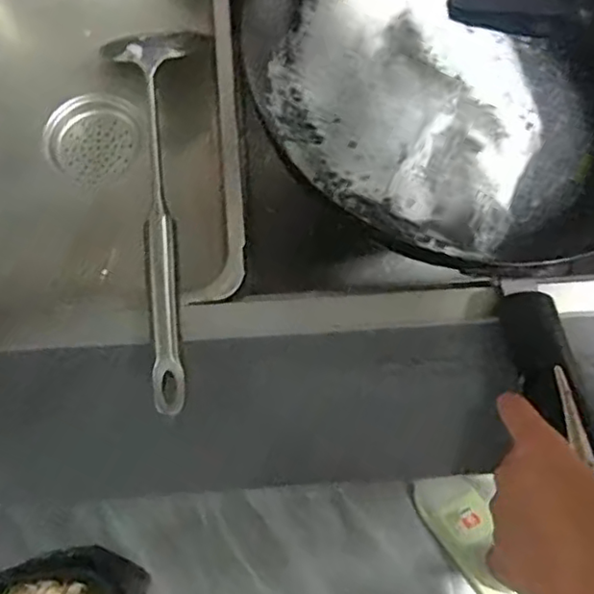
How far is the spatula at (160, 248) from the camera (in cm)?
43.9
